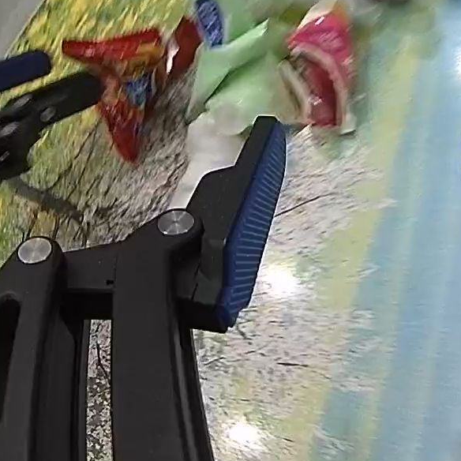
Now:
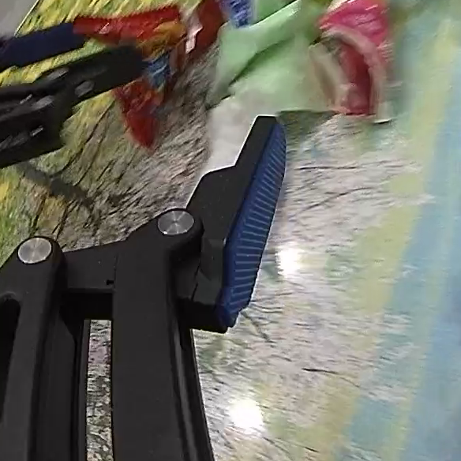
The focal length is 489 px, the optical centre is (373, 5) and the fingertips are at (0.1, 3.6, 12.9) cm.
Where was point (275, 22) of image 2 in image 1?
[246, 42]
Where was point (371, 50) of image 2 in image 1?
[335, 66]
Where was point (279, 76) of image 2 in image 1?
[250, 93]
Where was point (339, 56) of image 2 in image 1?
[305, 73]
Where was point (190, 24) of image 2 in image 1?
[169, 45]
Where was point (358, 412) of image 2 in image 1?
[331, 403]
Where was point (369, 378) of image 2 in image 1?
[339, 371]
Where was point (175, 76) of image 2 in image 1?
[156, 94]
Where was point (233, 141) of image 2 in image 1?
[212, 152]
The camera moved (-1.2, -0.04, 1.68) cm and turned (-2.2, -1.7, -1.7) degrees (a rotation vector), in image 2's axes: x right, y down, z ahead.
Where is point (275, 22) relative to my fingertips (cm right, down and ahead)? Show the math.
In image 1: (246, 42)
Lens distortion: too large to triangulate
Depth ≈ 23.4 cm
Right of the camera = (x - centre x) × depth / focal length = (275 - 373) × 23.4 / 489 = -4.7 cm
Down from the camera = (y - centre y) × depth / focal length = (22 - 5) × 23.4 / 489 = 0.8 cm
Offset = (right, down, depth) - fingertips = (-4.7, 0.8, 23.4) - (0.1, 3.6, 12.9) = (-4.8, -2.8, 10.5) cm
Between the fingers? no
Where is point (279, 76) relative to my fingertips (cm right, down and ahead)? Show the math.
In image 1: (250, 93)
Lens distortion: too large to triangulate
Depth ≈ 23.3 cm
Right of the camera ≈ -4.6 cm
Down from the camera ≈ 3.5 cm
Offset = (right, down, depth) - fingertips = (-4.6, 3.5, 23.3) - (0.1, 3.6, 12.9) = (-4.7, -0.1, 10.4) cm
Between the fingers? no
